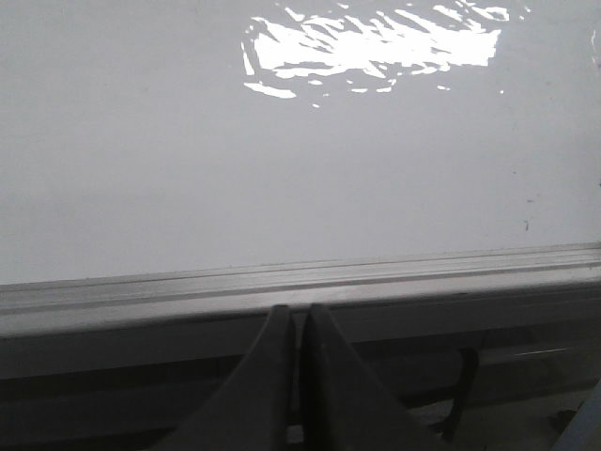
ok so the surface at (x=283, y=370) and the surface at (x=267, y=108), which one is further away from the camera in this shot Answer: Of the pair the surface at (x=283, y=370) and the surface at (x=267, y=108), the one farther out is the surface at (x=267, y=108).
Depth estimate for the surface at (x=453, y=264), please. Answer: Relative to the camera, the surface at (x=453, y=264) sits at a depth of 20.6 centimeters.
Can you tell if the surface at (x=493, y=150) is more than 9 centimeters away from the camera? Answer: Yes.
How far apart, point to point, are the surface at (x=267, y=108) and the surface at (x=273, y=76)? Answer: The distance separating the surface at (x=267, y=108) and the surface at (x=273, y=76) is roughly 1.5 centimeters.
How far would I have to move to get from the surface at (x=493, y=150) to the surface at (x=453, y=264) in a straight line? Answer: The straight-line distance between the surface at (x=493, y=150) and the surface at (x=453, y=264) is 5.8 centimeters.
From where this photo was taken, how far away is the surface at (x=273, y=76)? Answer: From where the picture was taken, the surface at (x=273, y=76) is about 20.8 centimeters away.
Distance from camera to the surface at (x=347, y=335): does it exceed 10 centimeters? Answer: Yes.
